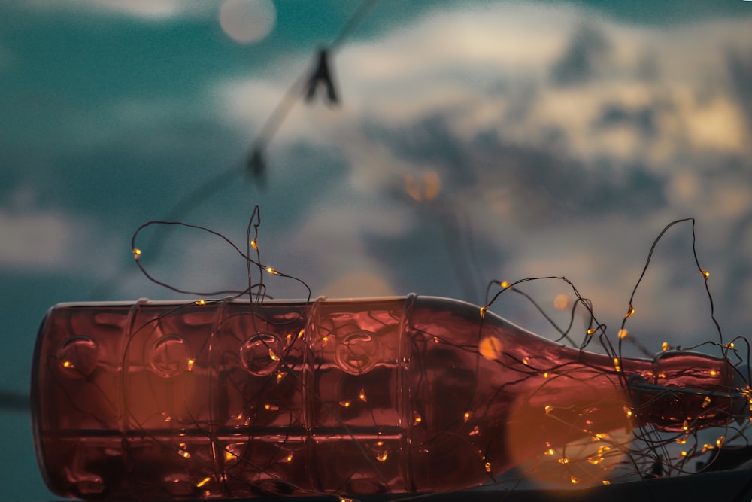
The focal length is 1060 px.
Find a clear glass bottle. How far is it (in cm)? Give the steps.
Position in the image: (332, 395)
Opposite edges: (37, 400), (742, 395)
Size in pixels = sqrt((742 - 37)**2 + (400 - 395)**2) = 705 px
Real size ~ 27.5 cm
Depth = focal length * real size / size in pixels = 1060 * 27.5 / 705 = 41.3 cm
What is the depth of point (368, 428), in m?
0.408
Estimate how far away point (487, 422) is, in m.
0.411
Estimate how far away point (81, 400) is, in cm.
41.7
